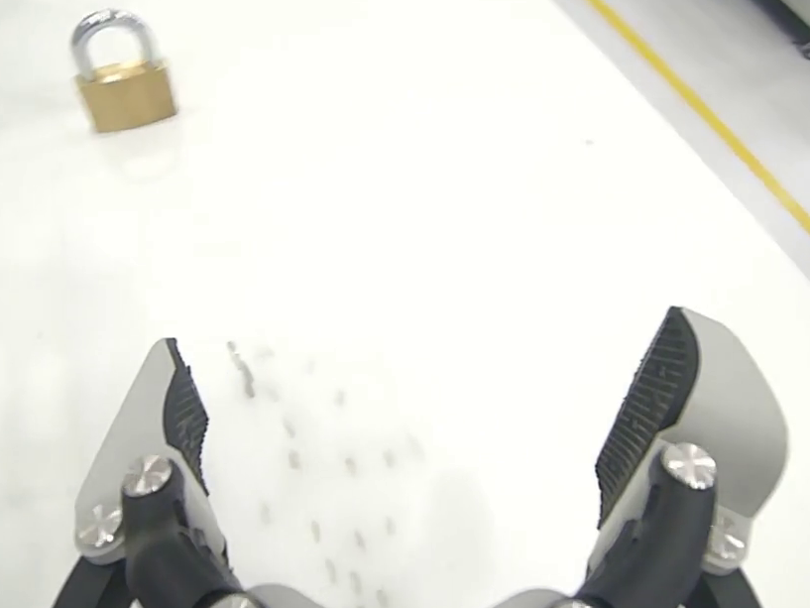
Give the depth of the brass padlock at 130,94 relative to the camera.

Roughly 24.0 centimetres.

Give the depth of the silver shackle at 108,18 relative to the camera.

Roughly 21.8 centimetres.

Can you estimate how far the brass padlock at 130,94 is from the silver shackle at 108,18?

Roughly 3.5 centimetres.

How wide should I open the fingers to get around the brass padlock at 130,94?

Roughly 4.2 centimetres.

